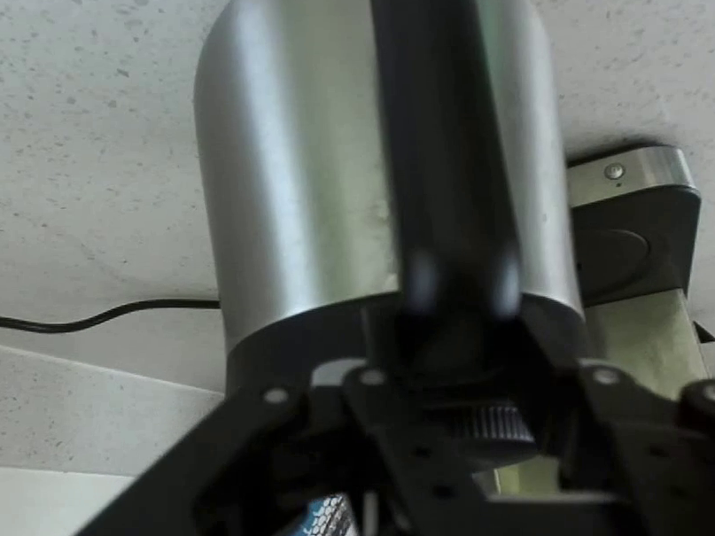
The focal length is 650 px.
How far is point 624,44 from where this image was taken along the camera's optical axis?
302mm

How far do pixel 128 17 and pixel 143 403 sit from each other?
0.508m

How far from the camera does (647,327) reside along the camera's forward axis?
19.16 inches

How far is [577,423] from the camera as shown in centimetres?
12.4

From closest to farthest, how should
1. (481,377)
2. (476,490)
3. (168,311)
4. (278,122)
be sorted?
(476,490) → (481,377) → (278,122) → (168,311)

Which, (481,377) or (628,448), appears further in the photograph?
(481,377)

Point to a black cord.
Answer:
(21, 326)

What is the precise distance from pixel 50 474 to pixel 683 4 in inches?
23.75

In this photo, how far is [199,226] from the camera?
41.5 centimetres

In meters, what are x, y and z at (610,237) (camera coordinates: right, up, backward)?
(0.153, 0.018, -0.401)

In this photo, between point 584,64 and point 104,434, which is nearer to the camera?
point 584,64

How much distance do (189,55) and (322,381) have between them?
187 mm

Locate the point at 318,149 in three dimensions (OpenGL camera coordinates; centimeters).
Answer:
(-1.1, 3.3, -17.8)

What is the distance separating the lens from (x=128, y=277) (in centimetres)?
47.4

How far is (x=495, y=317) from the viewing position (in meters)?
0.150

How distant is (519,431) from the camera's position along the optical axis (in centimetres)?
16.3

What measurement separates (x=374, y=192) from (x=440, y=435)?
0.084m

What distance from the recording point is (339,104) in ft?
0.593
